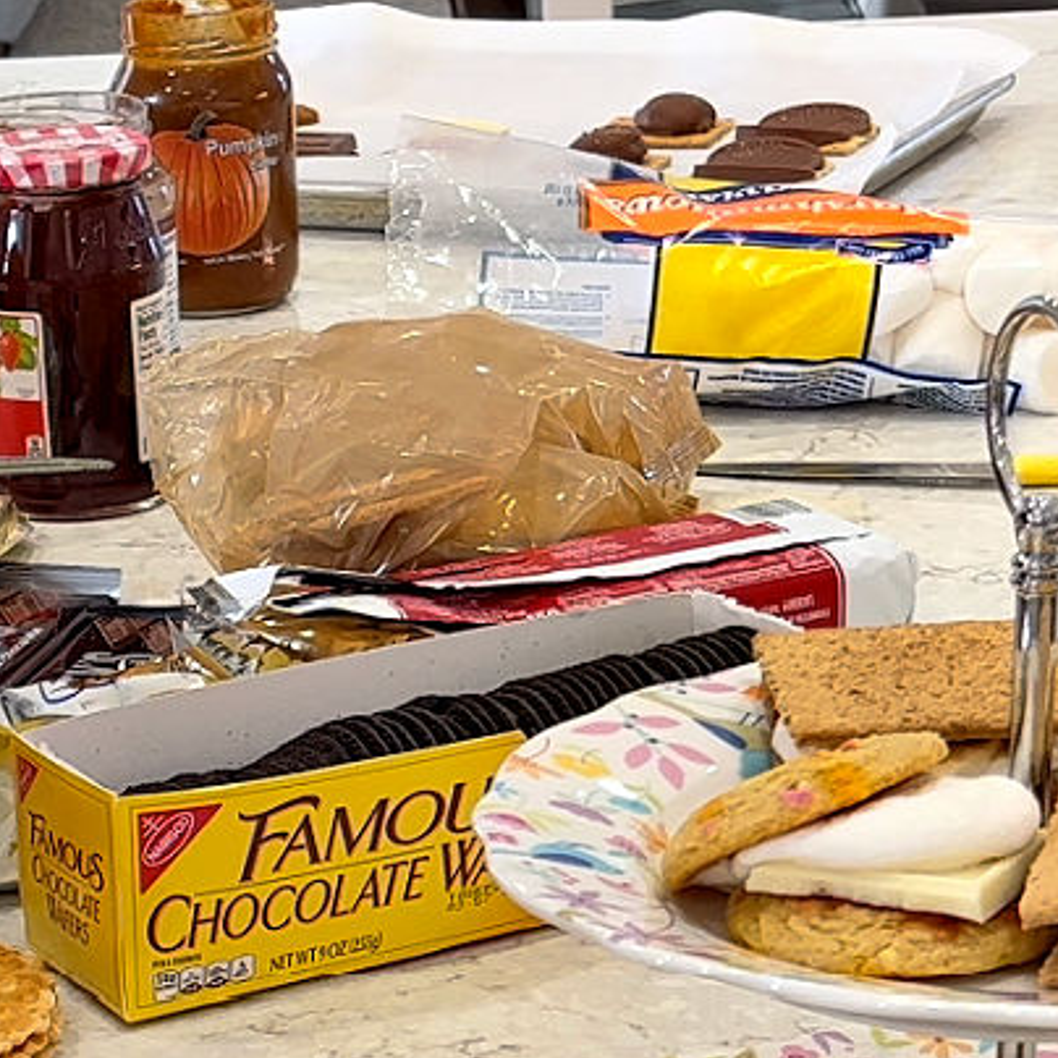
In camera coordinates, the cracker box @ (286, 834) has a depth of 4 ft.
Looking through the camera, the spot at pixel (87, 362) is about 5 ft away.
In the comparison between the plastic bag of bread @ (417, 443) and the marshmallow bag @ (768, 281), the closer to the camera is the plastic bag of bread.
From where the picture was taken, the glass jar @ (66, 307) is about 5 ft away.
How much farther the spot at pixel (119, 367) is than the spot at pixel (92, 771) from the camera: 1 ft.
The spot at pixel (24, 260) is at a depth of 5 ft.
